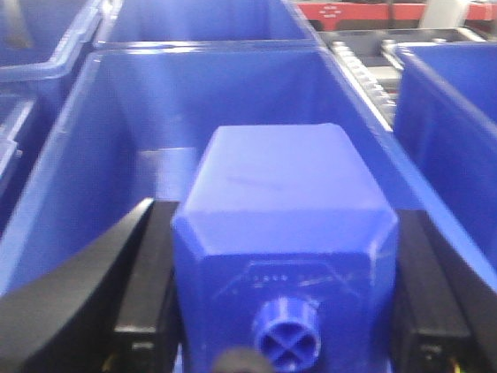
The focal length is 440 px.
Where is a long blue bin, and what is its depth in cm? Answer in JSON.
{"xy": [116, 125], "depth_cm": 63.3}
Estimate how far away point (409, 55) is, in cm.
64.3
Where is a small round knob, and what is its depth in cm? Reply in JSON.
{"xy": [285, 341], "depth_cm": 8.1}
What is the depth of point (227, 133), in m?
0.126
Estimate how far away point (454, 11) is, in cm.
178.5
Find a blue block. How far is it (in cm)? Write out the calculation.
Pixel: (287, 215)
Endpoints: (173, 247), (396, 247)
Span in the image = 396 - 173 = 223 px
Real span ≈ 4.2 cm
Distance from the camera = focal length * real span / span in the image = 440 * 4.2 / 223 = 8.3 cm
